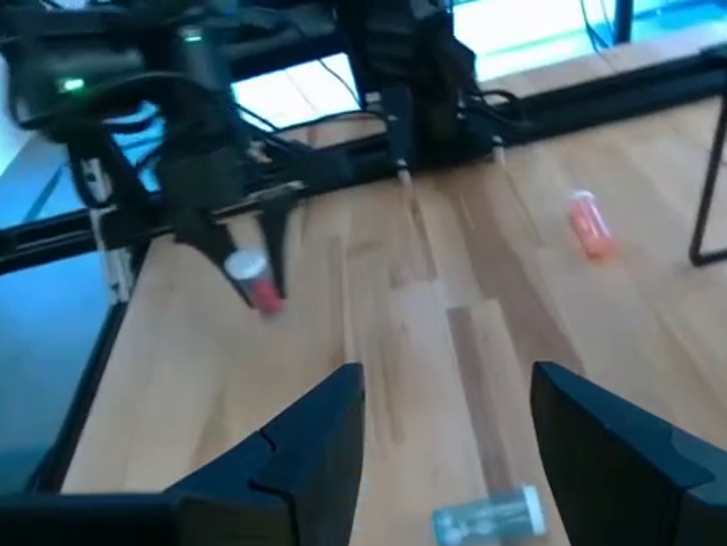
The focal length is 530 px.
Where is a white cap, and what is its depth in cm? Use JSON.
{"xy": [245, 265], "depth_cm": 38.7}
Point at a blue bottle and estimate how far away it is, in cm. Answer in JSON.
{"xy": [499, 519], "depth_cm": 30.2}
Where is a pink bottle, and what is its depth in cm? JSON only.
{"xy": [585, 218], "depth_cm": 46.3}
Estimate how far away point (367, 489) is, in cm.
34.7
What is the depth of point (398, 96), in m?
0.567
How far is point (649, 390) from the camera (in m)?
0.355
